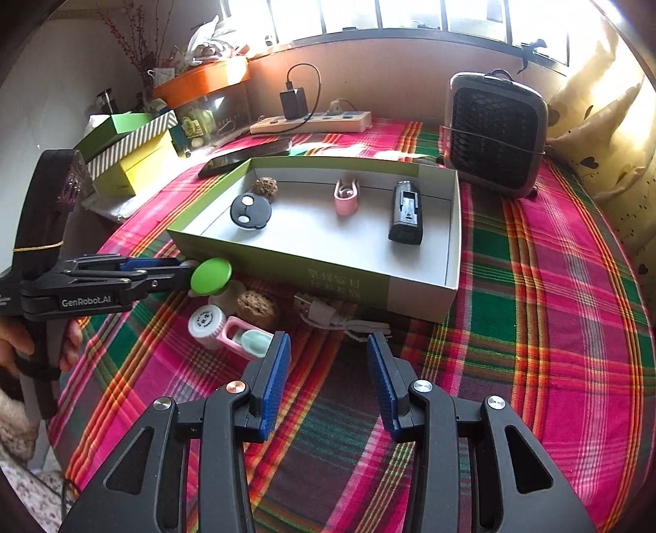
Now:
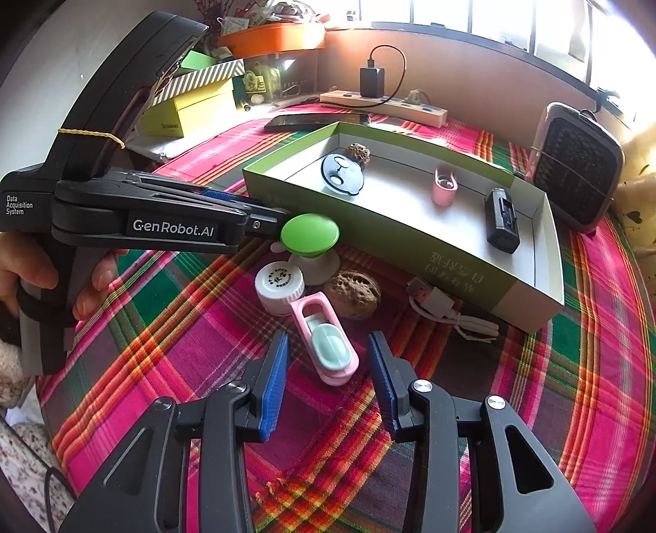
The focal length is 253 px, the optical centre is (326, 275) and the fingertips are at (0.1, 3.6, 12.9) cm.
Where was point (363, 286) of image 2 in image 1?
[258, 310]
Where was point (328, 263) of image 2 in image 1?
[236, 295]
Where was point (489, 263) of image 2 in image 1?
[362, 268]
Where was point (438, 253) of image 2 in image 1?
[314, 270]
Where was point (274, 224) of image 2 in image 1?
[172, 279]
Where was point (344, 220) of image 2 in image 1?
[240, 257]
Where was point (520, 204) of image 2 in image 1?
[431, 190]
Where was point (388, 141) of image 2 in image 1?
[297, 165]
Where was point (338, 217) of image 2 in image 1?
[235, 256]
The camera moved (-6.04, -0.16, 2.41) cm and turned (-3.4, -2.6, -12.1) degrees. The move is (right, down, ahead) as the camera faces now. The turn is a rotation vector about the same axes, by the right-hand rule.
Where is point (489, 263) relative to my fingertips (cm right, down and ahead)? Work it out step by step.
In image 1: (362, 268)
Lens distortion: too large to triangulate
Depth ≈ 11.1 cm
Right of the camera ≈ 8.5 cm
Down from the camera ≈ -0.6 cm
Offset = (right, down, depth) - fingertips = (8.5, -0.6, 11.1) - (0.1, 3.6, 12.9) = (8.4, -4.2, -1.8) cm
Between the fingers? no
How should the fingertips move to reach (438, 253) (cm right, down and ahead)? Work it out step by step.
In image 1: (314, 270)
Lens distortion: too large to triangulate
Depth ≈ 12.8 cm
Right of the camera ≈ 6.1 cm
Down from the camera ≈ -1.2 cm
Offset = (right, down, depth) - fingertips = (6.1, -1.2, 12.8) - (0.1, 3.6, 12.9) = (6.0, -4.8, -0.1) cm
Between the fingers? no
